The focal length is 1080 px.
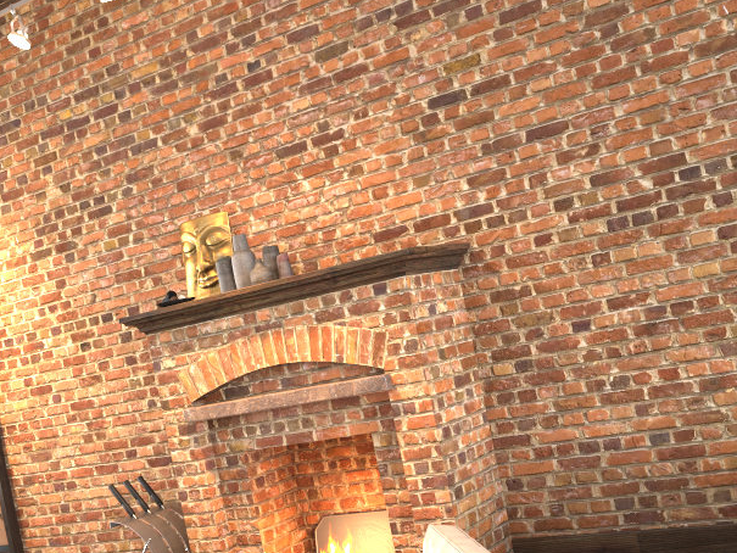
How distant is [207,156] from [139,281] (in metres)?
1.00

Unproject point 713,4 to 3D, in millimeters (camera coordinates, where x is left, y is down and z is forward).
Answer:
(-1579, -1243, 4985)

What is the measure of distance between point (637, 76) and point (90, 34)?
145 inches

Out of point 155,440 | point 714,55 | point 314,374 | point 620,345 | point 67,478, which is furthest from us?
point 67,478

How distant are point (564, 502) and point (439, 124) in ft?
6.87

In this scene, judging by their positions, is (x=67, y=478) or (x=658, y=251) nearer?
(x=658, y=251)

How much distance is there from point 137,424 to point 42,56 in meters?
2.55

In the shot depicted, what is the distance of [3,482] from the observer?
786cm

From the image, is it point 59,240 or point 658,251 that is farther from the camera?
point 59,240

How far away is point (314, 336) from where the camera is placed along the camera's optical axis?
18.6 ft

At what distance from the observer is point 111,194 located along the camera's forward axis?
7.14 m

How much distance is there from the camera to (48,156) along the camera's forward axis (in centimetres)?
743

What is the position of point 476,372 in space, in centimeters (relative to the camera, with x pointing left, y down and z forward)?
(-58, 51, 575)

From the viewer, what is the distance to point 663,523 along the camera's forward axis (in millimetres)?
5252

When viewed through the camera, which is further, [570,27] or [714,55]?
[570,27]

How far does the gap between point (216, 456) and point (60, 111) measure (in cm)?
268

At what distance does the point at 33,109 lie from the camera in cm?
748

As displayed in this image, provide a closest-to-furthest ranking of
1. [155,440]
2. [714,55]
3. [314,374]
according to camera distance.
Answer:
[714,55] < [314,374] < [155,440]

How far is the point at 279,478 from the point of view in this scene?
6.32 m

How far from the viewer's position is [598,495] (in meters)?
5.43

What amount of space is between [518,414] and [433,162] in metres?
1.42

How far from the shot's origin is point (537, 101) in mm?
5478

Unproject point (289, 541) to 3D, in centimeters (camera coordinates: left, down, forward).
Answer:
(46, 155, 627)
